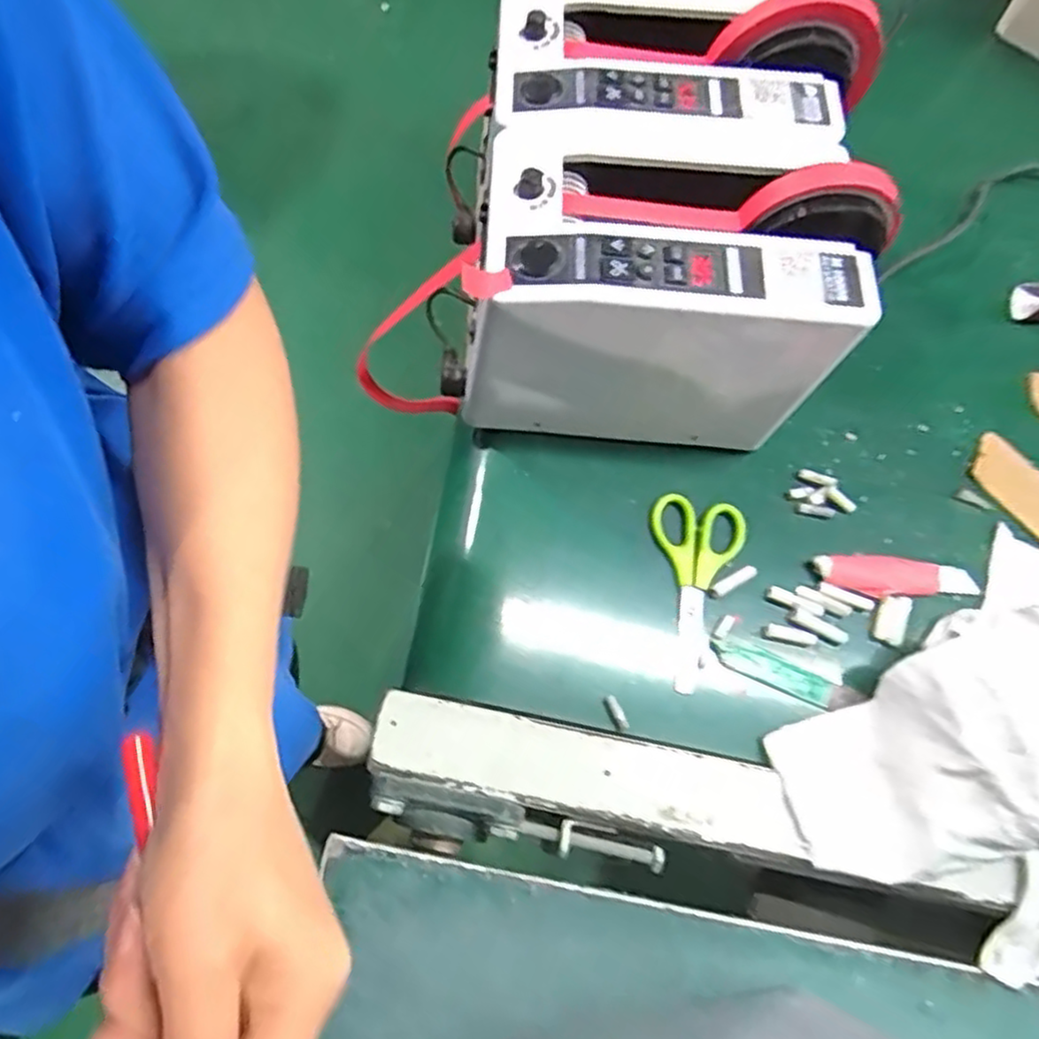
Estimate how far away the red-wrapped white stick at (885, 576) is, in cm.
46.4
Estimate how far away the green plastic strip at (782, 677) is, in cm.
44.6
